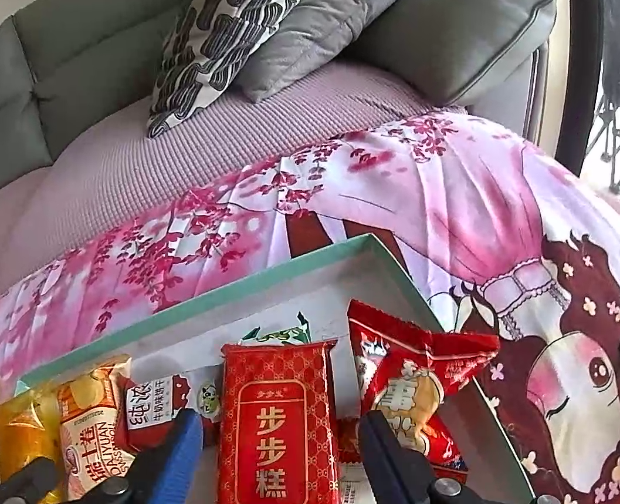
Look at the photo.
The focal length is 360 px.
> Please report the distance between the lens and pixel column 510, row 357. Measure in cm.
Estimated at 18.3 cm.
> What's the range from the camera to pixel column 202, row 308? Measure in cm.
It's about 22.6 cm away.
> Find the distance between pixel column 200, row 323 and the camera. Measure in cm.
That's 23.1 cm.
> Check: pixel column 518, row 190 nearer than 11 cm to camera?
no
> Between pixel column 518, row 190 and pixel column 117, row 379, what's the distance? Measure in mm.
~348 mm
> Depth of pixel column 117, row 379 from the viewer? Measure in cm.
About 19.1 cm.
